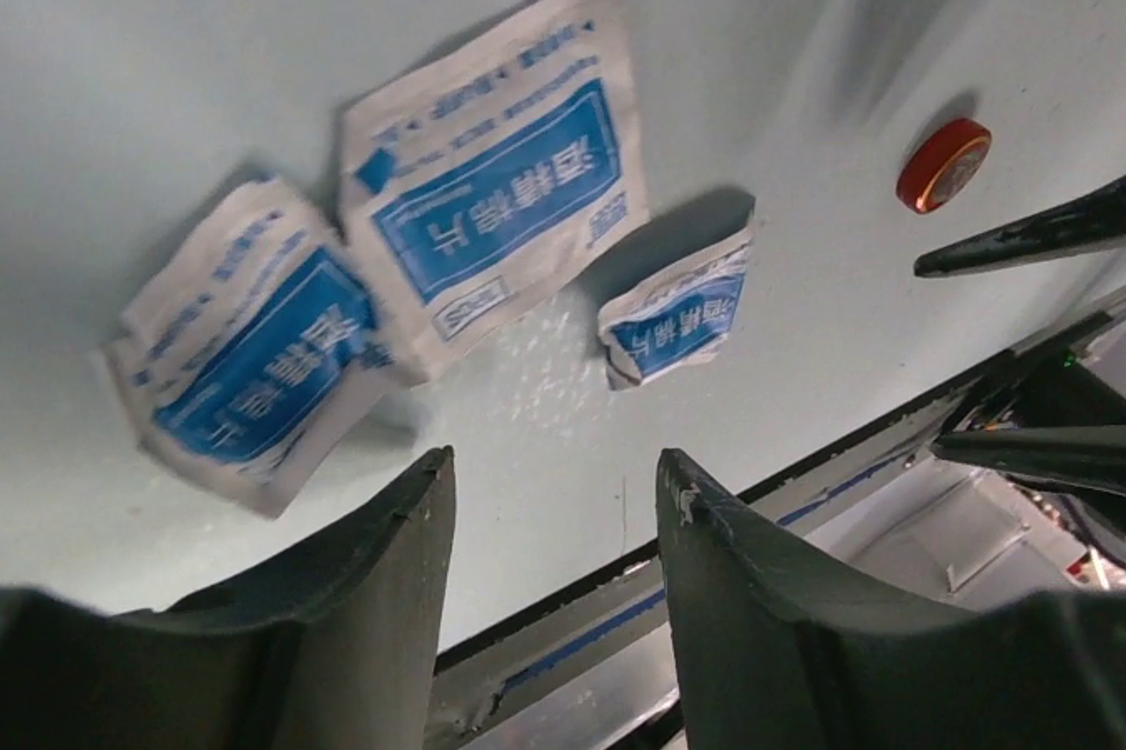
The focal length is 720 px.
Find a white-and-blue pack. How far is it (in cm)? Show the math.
Location: (491, 145)
Edge pixels: (358, 261), (635, 104)
Apparent size = √((635 - 358)² + (261 - 104)²) = 318 px
Real size ≈ 4.9 cm
Depth = focal length × real size / apparent size = 720 × 4.9 / 318 = 11.1 cm
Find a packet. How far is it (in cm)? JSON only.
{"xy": [249, 359], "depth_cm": 10.2}
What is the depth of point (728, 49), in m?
0.118
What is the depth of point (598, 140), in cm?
11.2
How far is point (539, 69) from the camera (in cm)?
9.8
